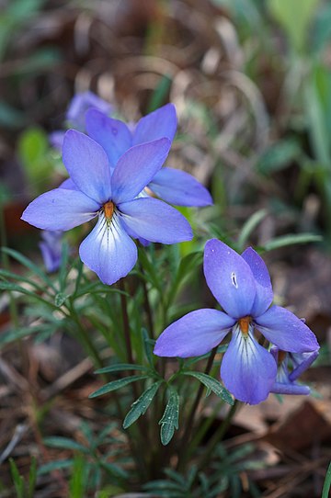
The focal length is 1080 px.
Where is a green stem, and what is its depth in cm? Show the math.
Pixel: (192, 416)
Endpoints: (177, 469), (215, 346)
Size in the image = sqrt((215 - 177)**2 + (469 - 346)**2) = 129 px
Physical size ~ 3.1 cm
Distance = focal length * physical size / size in the image = 1080 * 3.1 / 129 = 26.0 cm
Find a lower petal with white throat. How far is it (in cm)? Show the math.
Pixel: (247, 367)
Endpoints: (238, 324), (255, 403)
Size in the image = sqrt((255 - 238)**2 + (403 - 324)**2) = 81 px
Physical size ~ 1.6 cm
Distance = focal length * physical size / size in the image = 1080 * 1.6 / 81 = 21.3 cm
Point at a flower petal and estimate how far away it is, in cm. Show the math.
Pixel: (194, 333)
Endpoints: (154, 351), (233, 319)
Size in the image = sqrt((233 - 154)**2 + (351 - 319)**2) = 85 px
Physical size ~ 1.7 cm
Distance = focal length * physical size / size in the image = 1080 * 1.7 / 85 = 21.6 cm
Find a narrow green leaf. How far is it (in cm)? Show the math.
Pixel: (117, 385)
Endpoints: (88, 396), (147, 375)
Size in the image = sqrt((147 - 88)**2 + (396 - 375)**2) = 63 px
Physical size ~ 1.3 cm
Distance = focal length * physical size / size in the image = 1080 * 1.3 / 63 = 22.3 cm
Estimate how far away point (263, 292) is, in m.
0.22
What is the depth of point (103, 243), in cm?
22.0
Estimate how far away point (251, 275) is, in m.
0.22
